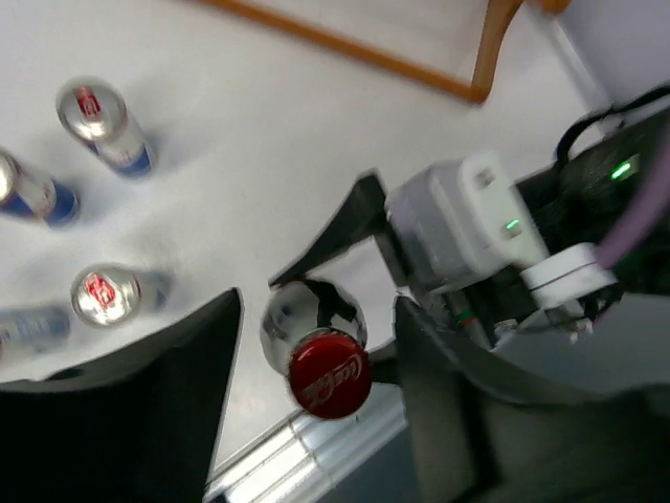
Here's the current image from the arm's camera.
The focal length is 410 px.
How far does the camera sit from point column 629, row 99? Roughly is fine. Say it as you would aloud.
Sixty-four centimetres.

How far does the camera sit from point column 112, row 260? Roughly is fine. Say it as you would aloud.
Forty-six centimetres.

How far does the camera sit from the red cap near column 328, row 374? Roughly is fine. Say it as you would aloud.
Fifteen centimetres.

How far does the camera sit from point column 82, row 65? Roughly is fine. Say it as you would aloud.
Forty-six centimetres.

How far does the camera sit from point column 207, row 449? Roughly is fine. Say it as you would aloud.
Eleven centimetres.

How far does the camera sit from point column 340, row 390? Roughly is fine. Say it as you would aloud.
Fifteen centimetres.

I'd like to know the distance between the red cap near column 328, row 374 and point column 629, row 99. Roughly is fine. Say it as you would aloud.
Seventy-four centimetres.

